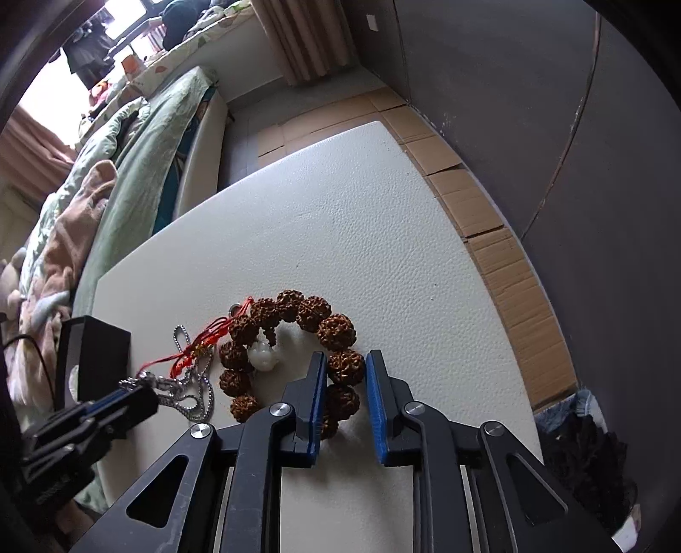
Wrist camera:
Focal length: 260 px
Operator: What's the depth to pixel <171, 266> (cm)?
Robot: Its depth is about 22cm.
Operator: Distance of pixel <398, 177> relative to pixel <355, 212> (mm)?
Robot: Best guess: 42mm.
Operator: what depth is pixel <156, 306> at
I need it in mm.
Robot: Somewhere near 203mm.
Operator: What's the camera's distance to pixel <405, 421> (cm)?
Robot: Maybe 8cm.
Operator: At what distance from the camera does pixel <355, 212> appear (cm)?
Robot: It's roughly 17cm from the lens.
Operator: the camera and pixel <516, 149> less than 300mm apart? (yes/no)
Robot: no
